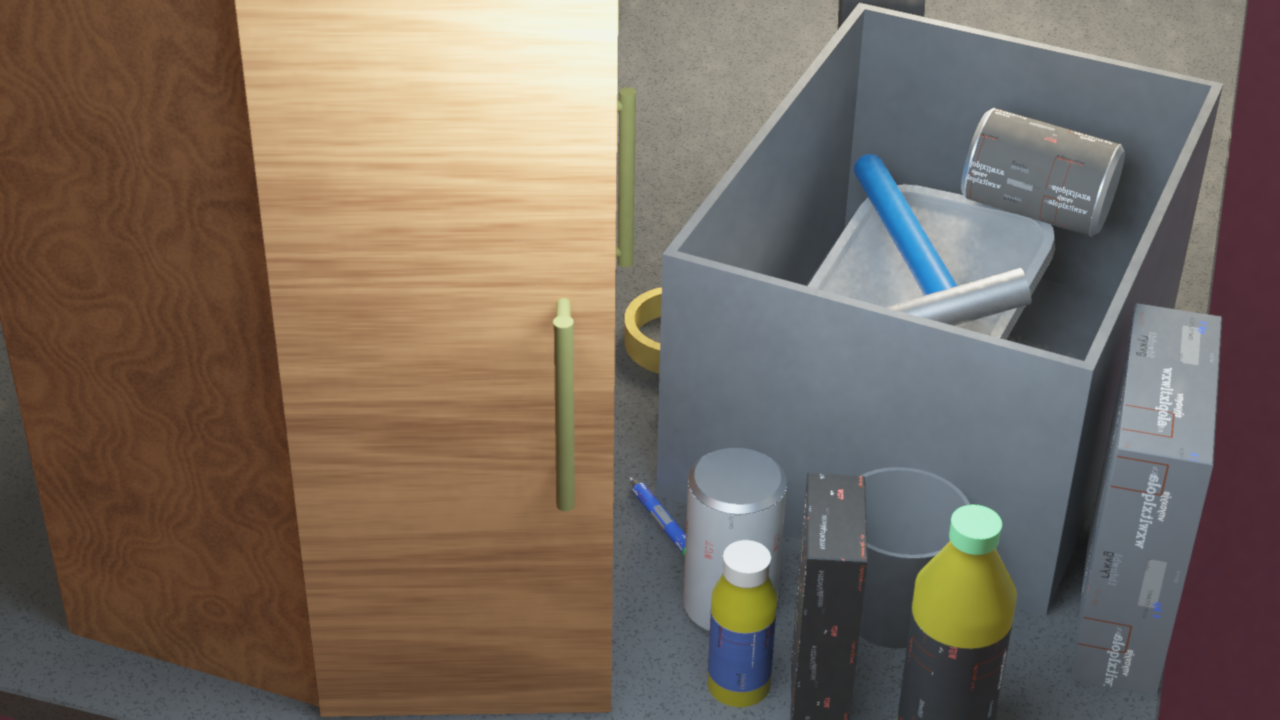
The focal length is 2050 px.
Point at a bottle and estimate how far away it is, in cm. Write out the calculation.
Pixel: (742, 627)
Endpoints: (710, 622), (774, 625)
Size in the image = √((774 - 710)² + (625 - 622)²) = 64 px
Actual size ≈ 4.2 cm
Distance from the camera = focal length × actual size / size in the image = 2050 × 4.2 / 64 = 134.5 cm
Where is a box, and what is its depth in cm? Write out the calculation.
Pixel: (1148, 498)
Endpoints: (1113, 686), (1188, 312)
Size in the image = √((1188 - 1113)² + (686 - 312)²) = 381 px
Actual size ≈ 25.6 cm
Distance from the camera = focal length × actual size / size in the image = 2050 × 25.6 / 381 = 137.7 cm
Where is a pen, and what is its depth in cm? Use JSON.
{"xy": [659, 514], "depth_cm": 150.3}
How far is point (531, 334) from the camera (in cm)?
116.3
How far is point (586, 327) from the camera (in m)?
1.16
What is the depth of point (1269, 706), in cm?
244.8
